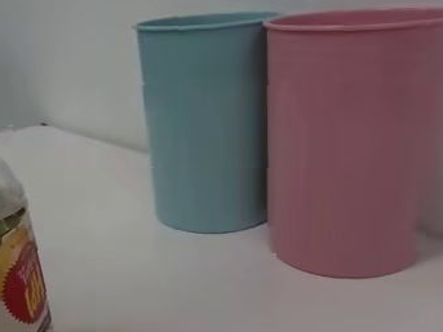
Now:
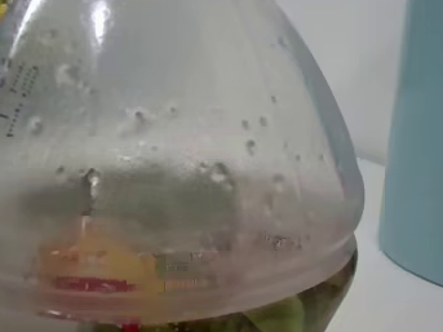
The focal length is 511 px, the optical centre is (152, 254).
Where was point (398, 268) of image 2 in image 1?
[163, 224]
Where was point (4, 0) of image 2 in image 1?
out of view
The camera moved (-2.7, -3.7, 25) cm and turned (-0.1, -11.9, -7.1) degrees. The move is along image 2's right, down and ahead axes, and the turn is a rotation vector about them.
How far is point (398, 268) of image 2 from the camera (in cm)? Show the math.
In image 1: (163, 224)
Lens distortion: small
Corrected for the turn = (163, 224) rotated by (0.1, 11.9, 7.1) degrees = (275, 231)
Parallax in x = 275 - 398 = -123 px
Pixels from centre = 275 - 152 = 123 px
Depth = (focal length * move right - pixels from centre * move ahead) / parallax = (511 * (-2.7) - 123 * 25) / (-123) = (-1379.7 - 3075) / (-123) = -4454.7 / (-123) = 36.2 cm
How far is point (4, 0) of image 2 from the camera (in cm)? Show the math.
In image 1: out of view, so can't triangulate
Depth ~ 197.6 cm
